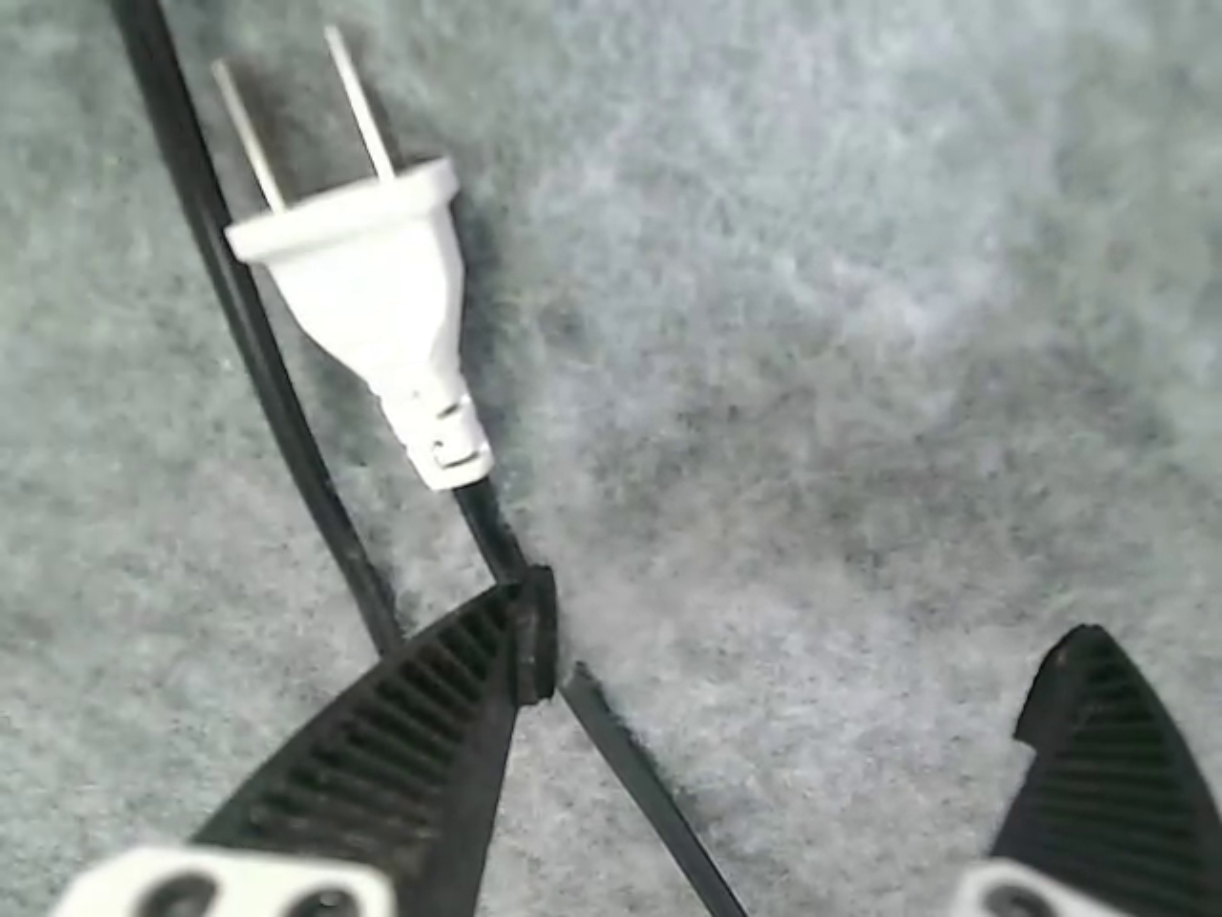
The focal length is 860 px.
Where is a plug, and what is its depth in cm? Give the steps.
Location: (363, 256)
Edges: (296, 315), (457, 181)
Size in the image = √((457 − 296)² + (315 − 181)²) = 209 px
Actual size ≈ 2.3 cm
Depth = focal length × actual size ÷ size in the image = 860 × 2.3 ÷ 209 = 9.5 cm
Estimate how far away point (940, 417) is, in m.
0.111
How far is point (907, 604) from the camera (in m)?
0.126
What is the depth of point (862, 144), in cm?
9.5
